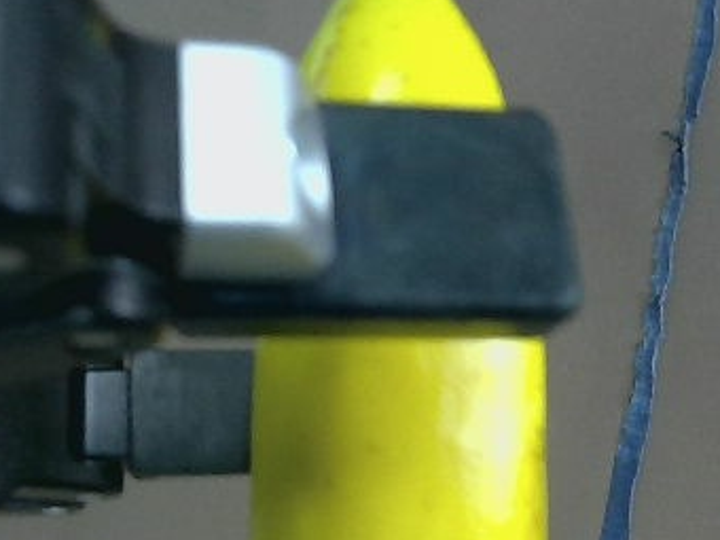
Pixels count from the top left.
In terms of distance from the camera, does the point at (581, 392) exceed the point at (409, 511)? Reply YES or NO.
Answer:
YES
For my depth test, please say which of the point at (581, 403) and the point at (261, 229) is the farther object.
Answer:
point at (581, 403)
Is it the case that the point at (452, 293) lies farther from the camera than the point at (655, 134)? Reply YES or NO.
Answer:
NO
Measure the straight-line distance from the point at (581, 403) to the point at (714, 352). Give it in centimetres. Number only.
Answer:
5.2
